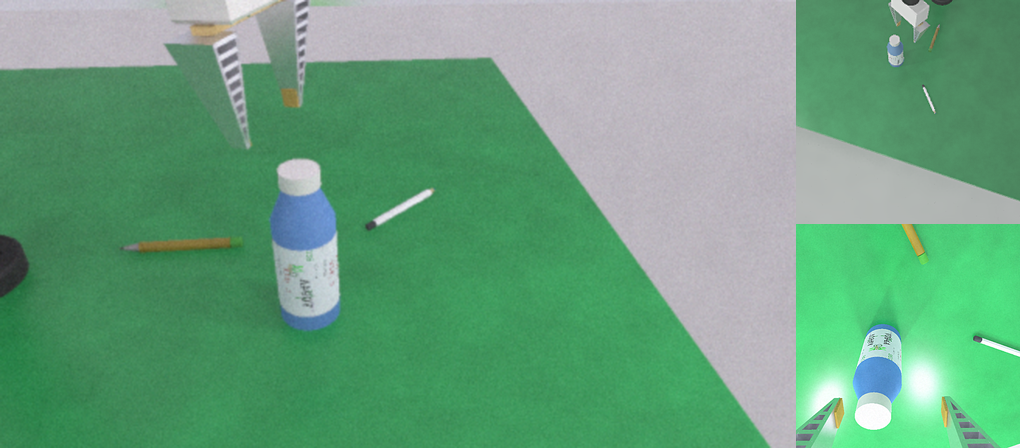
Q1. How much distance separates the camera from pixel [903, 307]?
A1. 0.283 meters.

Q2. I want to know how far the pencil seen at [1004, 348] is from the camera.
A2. 0.307 meters.

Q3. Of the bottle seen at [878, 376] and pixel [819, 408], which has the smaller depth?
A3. The bottle seen at [878, 376].

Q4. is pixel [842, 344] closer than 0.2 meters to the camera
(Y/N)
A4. N.

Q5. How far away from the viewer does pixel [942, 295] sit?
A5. 0.277 meters.

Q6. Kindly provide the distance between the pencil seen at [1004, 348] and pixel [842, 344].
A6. 0.223 meters.

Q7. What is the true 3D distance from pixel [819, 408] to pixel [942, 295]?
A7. 0.263 meters.

